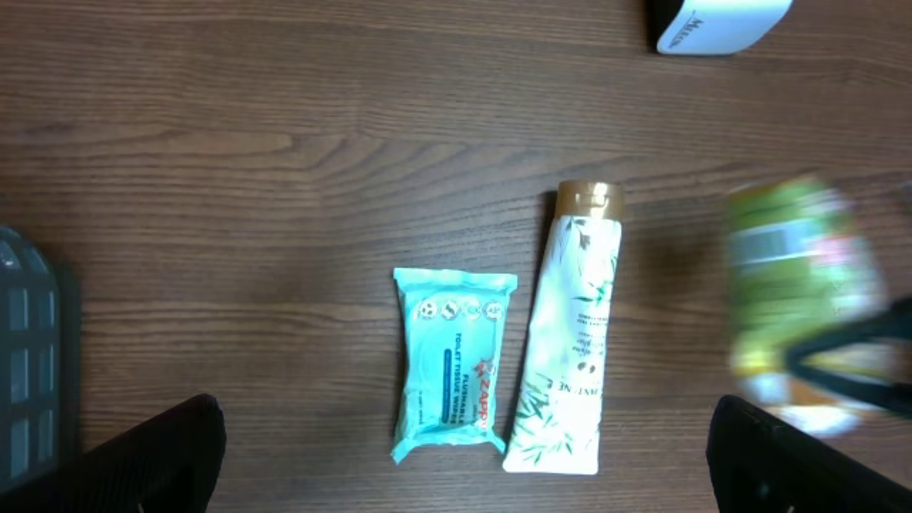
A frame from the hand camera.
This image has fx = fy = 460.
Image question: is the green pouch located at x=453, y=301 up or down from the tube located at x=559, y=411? Up
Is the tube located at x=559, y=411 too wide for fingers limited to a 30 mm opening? Yes
